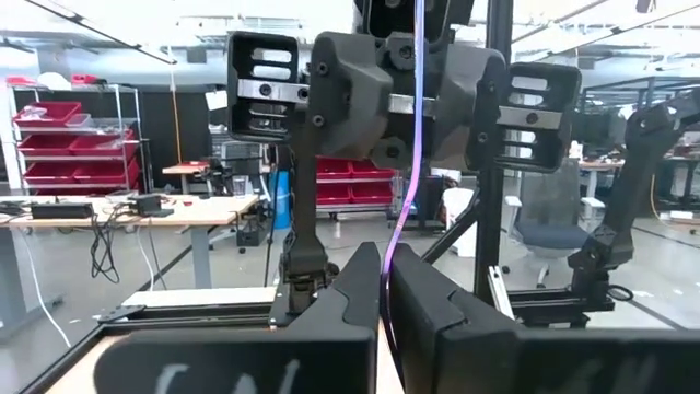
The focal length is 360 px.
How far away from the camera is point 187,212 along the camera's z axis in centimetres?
231.3

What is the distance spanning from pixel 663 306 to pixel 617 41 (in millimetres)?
4086

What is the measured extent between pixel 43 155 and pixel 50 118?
0.520m

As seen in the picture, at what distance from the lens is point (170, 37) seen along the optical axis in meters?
5.261

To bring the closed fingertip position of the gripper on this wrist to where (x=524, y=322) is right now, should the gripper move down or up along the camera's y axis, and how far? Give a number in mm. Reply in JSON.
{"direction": "down", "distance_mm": 240}

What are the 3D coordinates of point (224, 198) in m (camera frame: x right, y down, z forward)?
(-1.016, -0.015, 2.807)

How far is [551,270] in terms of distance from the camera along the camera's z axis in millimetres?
3437

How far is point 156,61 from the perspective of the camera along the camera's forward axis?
534.6cm

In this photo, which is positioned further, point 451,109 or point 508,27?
point 508,27

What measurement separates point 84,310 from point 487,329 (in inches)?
139.91

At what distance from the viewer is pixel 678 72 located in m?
5.005

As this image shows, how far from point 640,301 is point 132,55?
22.540 ft

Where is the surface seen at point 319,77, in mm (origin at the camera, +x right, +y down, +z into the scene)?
(-17, -62, 179)

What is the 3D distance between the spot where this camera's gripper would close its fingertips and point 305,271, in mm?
575

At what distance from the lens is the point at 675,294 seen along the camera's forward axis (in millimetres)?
3010

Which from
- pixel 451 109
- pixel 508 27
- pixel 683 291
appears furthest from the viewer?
pixel 683 291

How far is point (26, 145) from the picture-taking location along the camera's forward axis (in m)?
4.797

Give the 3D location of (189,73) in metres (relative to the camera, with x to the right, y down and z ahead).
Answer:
(-2.489, -1.932, 5.370)

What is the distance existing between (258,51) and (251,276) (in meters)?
3.256

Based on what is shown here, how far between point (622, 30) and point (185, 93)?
633.1 centimetres

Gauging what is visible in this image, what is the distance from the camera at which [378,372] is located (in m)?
0.568

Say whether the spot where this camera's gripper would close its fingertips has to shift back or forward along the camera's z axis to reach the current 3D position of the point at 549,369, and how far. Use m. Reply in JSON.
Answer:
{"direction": "back", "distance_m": 0.075}

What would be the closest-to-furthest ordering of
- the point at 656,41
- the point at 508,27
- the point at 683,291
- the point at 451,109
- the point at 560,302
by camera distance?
1. the point at 451,109
2. the point at 508,27
3. the point at 560,302
4. the point at 683,291
5. the point at 656,41

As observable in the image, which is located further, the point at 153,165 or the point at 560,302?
the point at 153,165

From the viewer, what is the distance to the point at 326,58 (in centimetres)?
17.8

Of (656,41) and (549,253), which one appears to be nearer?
(549,253)

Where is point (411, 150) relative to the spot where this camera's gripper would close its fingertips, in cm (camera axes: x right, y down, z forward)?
(2.4, -4.8, 9.4)
